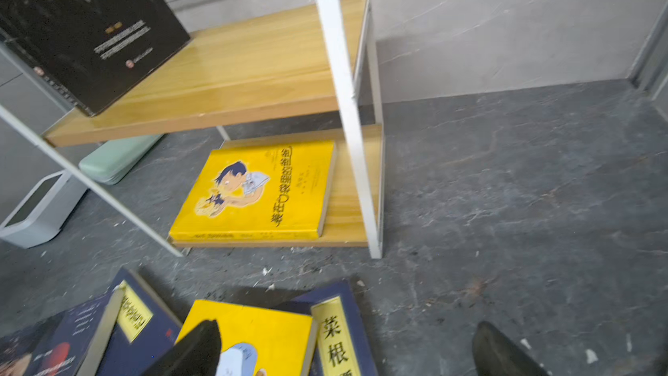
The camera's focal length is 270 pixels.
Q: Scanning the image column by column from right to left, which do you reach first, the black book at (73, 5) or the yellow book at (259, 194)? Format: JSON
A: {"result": "the yellow book"}
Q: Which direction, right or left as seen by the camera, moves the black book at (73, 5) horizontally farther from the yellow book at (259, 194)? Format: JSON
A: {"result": "left"}
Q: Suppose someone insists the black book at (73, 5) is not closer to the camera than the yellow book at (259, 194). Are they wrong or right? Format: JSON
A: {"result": "wrong"}
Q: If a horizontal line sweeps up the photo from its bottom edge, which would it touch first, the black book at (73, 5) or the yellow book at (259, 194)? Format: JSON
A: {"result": "the yellow book"}
